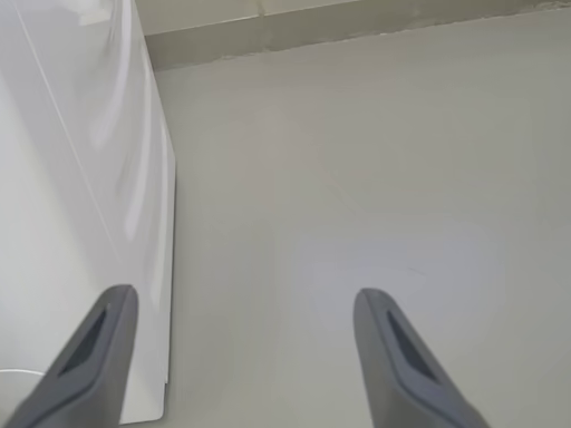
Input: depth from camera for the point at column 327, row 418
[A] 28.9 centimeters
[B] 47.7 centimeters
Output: [B] 47.7 centimeters
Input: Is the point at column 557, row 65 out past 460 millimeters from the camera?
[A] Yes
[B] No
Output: [A] Yes
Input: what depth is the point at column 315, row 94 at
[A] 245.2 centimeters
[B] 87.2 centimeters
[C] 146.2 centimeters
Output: [B] 87.2 centimeters
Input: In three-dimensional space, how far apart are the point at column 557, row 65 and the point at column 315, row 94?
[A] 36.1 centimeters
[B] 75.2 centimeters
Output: [A] 36.1 centimeters
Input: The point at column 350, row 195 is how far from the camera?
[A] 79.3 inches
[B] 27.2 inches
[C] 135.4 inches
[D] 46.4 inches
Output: [B] 27.2 inches
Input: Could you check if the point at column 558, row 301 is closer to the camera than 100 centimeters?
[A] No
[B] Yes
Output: [B] Yes
